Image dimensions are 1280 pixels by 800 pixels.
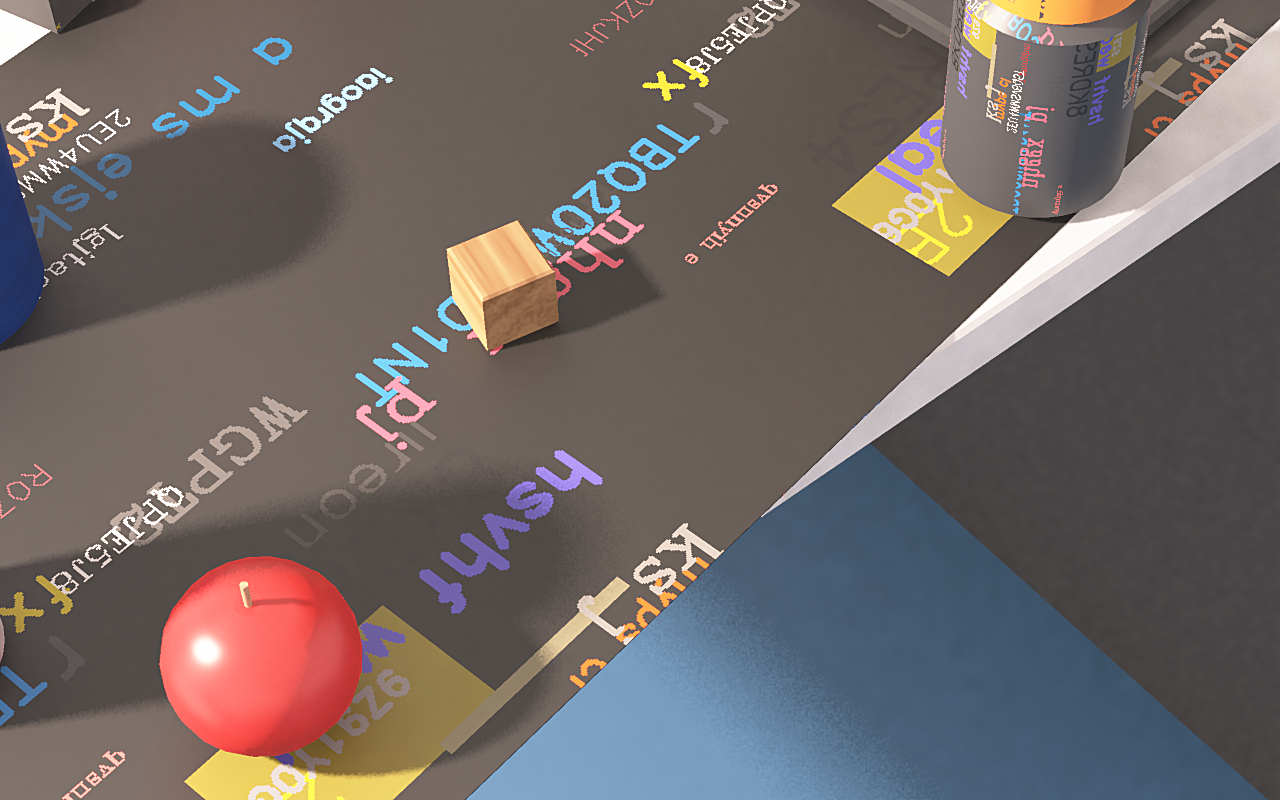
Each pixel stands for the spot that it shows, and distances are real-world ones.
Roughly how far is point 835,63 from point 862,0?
3.7cm

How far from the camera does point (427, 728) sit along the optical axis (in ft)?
2.60

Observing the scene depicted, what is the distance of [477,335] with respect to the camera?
2.919 feet

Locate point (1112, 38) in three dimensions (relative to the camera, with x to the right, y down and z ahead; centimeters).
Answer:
(15.7, -12.0, 85.0)

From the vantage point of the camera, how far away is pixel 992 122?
88.4cm

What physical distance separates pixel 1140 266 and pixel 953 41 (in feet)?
2.12

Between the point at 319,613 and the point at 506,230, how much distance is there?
182mm

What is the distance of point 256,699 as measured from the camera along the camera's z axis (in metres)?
0.75

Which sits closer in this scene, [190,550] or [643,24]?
[190,550]

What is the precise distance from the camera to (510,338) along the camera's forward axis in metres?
0.89

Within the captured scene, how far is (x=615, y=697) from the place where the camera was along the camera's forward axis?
176.6 centimetres

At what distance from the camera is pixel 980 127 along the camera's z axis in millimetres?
890

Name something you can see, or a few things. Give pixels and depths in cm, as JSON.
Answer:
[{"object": "cube", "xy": [503, 285], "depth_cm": 86.8}]

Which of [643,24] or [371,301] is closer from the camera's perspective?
[371,301]

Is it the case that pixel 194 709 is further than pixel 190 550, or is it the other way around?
pixel 190 550

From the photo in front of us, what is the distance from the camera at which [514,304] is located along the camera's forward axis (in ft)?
2.87

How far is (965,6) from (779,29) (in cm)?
13.5

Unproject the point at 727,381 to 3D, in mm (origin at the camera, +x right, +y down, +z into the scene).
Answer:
(30, -6, 876)
